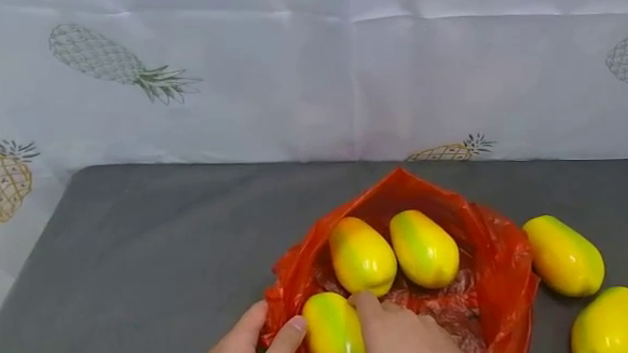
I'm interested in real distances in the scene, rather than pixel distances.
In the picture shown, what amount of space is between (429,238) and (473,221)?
5.4 centimetres

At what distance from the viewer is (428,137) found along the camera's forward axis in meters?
0.664

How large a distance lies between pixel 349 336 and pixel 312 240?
108 mm

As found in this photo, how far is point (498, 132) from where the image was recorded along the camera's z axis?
0.649 m

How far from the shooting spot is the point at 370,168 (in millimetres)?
717

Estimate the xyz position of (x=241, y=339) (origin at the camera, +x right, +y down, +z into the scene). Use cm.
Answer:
(-6.0, 15.6, 44.9)

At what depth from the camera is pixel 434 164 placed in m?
0.726

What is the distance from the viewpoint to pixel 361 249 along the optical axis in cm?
54.3

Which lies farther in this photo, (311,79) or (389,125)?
(389,125)

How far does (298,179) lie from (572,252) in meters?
0.373

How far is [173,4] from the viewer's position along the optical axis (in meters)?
0.505

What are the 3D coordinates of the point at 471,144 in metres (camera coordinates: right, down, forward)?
(0.219, -0.049, 0.668)

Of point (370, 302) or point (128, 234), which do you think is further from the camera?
point (128, 234)

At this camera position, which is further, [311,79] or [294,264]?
[311,79]

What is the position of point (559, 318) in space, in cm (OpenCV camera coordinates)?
(27.0, 17.4, 52.4)

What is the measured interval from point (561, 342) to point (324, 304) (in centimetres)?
25.7

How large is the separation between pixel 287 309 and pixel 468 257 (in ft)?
0.717

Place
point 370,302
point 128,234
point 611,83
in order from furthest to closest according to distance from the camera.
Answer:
1. point 128,234
2. point 611,83
3. point 370,302

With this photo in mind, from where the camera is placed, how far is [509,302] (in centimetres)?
46.3

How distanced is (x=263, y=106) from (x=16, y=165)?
35.4cm

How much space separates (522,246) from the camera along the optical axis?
0.495 m

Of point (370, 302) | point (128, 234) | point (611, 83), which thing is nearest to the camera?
point (370, 302)

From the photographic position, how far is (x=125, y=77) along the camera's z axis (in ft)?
1.962
